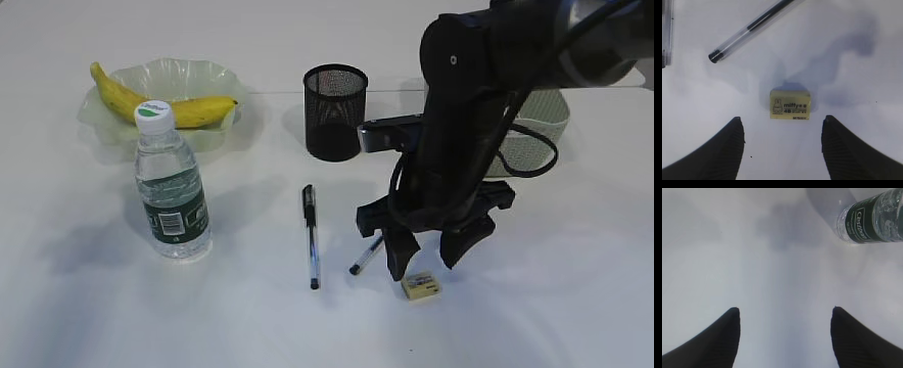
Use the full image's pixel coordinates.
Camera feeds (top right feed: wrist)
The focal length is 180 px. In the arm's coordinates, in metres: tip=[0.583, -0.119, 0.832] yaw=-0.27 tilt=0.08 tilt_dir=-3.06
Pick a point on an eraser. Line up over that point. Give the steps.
Eraser: at (790, 105)
Where the gripper would land: (783, 101)
Error right in the picture ≈ 0.005 m
Error up in the picture ≈ -0.004 m
Picture right, in the arm's axes = (cos(yaw), sin(yaw)) = (cos(-0.27), sin(-0.27)) = (0.964, -0.267)
Picture up, in the arm's axes = (-sin(yaw), cos(yaw)) = (0.267, 0.964)
Move = error right × picture right + error up × picture up = 0.005 × (0.964, -0.267) + (-0.004) × (0.267, 0.964) = (0.004, -0.005) m
Target = tip + move = (0.583, -0.119) + (0.004, -0.005) = (0.587, -0.124) m
Length of the move = √(0.004² + (-0.005)²) = 0.006 m
Lined up before the move (within 0.02 m)? 0.006 < 0.02, so yes
